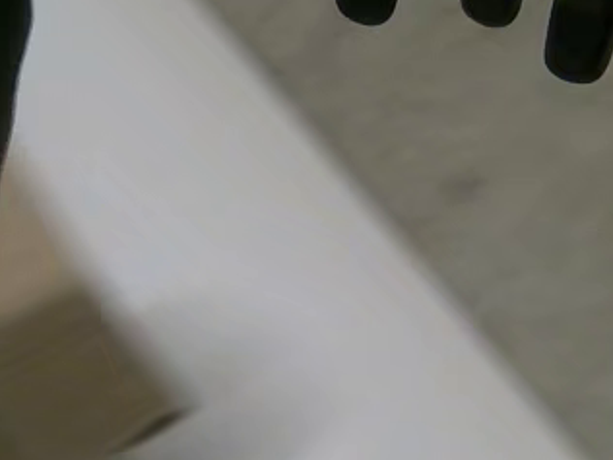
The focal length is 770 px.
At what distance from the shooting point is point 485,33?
1.958 ft

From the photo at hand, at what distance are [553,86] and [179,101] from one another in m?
0.28

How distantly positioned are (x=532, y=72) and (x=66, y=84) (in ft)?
1.13

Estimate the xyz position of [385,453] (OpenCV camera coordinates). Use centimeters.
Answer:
(4.2, 11.8, 39.4)

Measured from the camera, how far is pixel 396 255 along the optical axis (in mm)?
615

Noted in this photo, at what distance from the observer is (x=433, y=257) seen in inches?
25.04

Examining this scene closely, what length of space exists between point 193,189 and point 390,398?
167 millimetres

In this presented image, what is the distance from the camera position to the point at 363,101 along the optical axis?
643mm

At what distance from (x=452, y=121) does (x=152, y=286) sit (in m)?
0.34

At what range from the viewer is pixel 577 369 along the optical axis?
1.963ft

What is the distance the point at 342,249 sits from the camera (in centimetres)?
54.5

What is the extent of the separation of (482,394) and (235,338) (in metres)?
0.25

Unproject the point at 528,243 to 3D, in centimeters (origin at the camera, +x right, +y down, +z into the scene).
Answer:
(17.7, 1.1, 60.2)

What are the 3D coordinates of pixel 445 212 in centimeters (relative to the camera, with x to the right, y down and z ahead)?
(11.4, -1.4, 62.7)

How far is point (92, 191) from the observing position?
0.37 meters

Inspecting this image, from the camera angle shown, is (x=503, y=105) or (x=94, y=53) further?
(x=503, y=105)

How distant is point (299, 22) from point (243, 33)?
54 millimetres

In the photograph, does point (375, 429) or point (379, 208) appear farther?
point (379, 208)

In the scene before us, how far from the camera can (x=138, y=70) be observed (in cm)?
50.2

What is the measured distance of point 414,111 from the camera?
627 mm
